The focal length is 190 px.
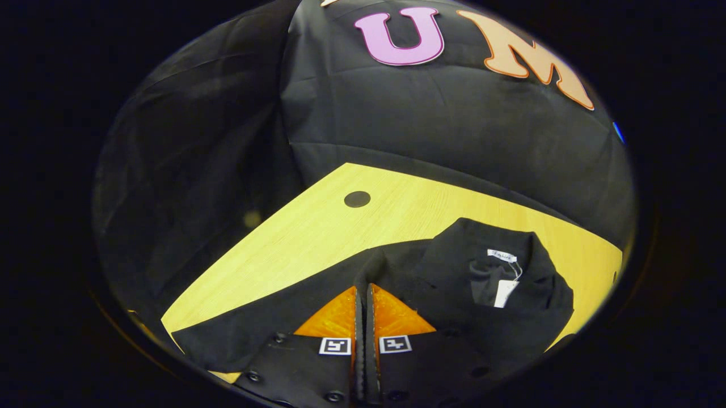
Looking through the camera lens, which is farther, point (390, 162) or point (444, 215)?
point (390, 162)

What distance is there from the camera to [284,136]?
73.1 centimetres

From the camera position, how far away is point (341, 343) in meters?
0.068

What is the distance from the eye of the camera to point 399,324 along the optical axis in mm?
86

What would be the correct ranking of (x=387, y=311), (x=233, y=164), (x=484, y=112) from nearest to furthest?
(x=387, y=311) < (x=484, y=112) < (x=233, y=164)

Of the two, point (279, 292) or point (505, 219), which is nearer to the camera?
point (279, 292)

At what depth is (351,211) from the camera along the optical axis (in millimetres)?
315

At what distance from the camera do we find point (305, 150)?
0.747m

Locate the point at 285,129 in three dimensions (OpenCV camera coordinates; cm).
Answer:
(-34.5, -48.4, 71.7)

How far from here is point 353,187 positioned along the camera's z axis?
0.373 meters

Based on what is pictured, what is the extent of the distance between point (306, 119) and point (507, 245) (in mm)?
797

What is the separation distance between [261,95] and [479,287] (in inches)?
38.00

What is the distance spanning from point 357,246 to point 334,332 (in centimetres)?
18.2

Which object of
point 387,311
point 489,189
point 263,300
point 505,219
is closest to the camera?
point 387,311

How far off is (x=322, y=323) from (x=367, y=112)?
0.625 meters

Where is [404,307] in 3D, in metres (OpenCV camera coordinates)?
(0.029, 0.063, 0.106)

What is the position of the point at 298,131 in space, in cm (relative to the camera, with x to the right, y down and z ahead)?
(-26.5, -44.7, 69.5)

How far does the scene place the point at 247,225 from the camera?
72.4 centimetres

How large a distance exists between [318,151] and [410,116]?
42.0 cm

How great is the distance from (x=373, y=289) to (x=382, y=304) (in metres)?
0.024

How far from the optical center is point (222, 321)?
16.0 cm

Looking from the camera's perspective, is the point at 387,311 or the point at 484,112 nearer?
the point at 387,311

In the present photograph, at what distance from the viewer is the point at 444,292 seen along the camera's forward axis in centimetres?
18.0
